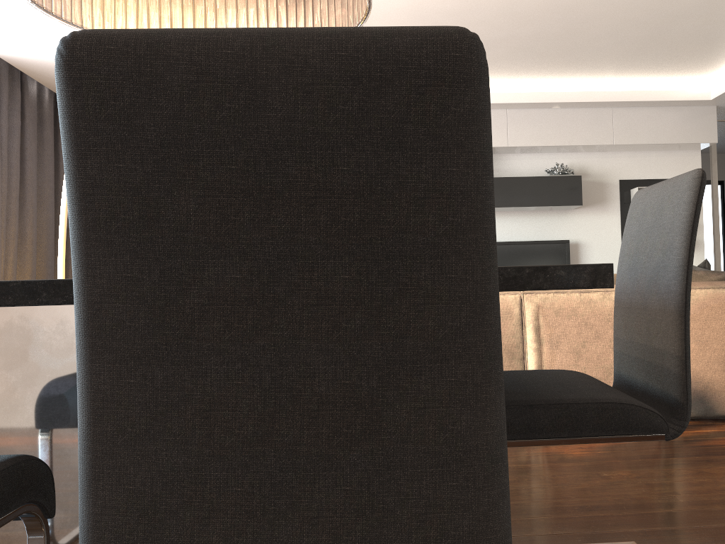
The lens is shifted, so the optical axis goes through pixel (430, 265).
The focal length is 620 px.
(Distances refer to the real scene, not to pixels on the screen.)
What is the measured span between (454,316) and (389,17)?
4500mm

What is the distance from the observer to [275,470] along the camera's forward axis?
56 cm

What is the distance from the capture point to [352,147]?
1.77 ft

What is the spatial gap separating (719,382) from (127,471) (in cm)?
296

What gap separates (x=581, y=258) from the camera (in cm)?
698

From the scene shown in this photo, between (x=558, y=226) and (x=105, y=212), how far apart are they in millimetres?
6668

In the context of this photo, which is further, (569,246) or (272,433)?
(569,246)

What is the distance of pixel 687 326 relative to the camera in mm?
1296

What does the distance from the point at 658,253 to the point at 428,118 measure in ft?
3.32

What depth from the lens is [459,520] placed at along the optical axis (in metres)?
0.58

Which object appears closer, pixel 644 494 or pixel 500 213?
pixel 644 494

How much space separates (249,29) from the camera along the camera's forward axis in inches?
20.8

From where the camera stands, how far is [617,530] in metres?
1.80

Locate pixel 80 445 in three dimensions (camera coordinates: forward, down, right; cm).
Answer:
(57, 16, -32)

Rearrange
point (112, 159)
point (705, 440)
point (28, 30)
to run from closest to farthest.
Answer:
point (112, 159)
point (705, 440)
point (28, 30)

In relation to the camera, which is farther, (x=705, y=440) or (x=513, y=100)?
(x=513, y=100)

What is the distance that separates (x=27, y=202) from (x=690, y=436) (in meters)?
5.45

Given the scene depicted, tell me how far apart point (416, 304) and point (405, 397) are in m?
0.09

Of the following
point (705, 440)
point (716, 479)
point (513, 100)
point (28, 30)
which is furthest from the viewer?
point (513, 100)

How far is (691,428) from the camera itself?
2.92 m

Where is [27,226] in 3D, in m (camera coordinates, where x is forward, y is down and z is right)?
(5.36, -0.34, -3.47)

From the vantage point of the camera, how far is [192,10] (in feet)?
5.05

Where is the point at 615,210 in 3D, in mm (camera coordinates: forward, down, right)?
(7012, -620, 2079)
